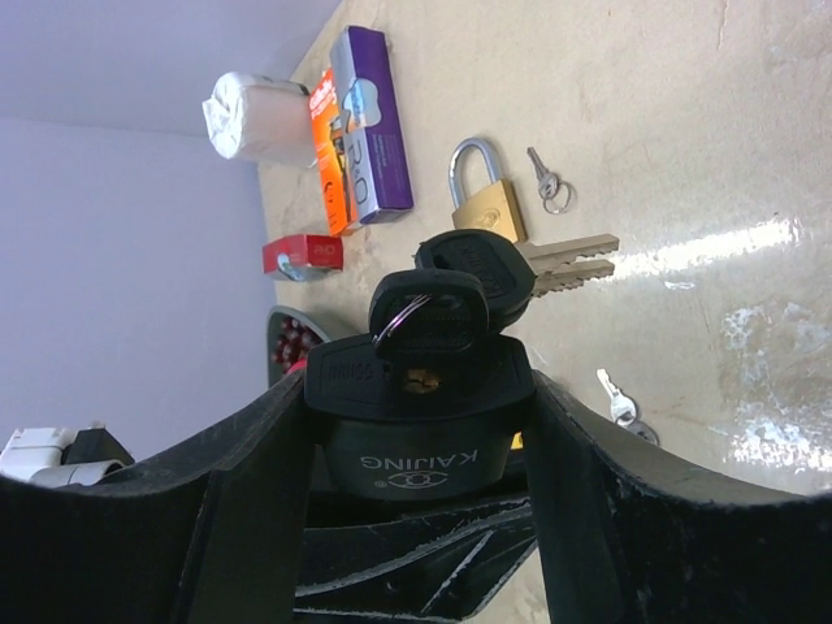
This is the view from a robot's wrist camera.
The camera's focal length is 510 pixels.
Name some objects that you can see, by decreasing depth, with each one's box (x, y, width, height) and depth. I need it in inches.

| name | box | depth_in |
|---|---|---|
| dark red fruit | [282, 343, 17, 21] | 27.1 |
| red box | [263, 234, 80, 48] | 25.3 |
| gray bowl | [266, 306, 92, 81] | 23.6 |
| orange box | [308, 68, 52, 169] | 23.2 |
| white paper roll | [203, 73, 112, 95] | 23.0 |
| purple box | [330, 26, 83, 198] | 19.2 |
| brass padlock | [448, 138, 80, 105] | 15.3 |
| small silver key | [526, 147, 47, 67] | 14.2 |
| small silver key | [597, 369, 41, 59] | 13.1 |

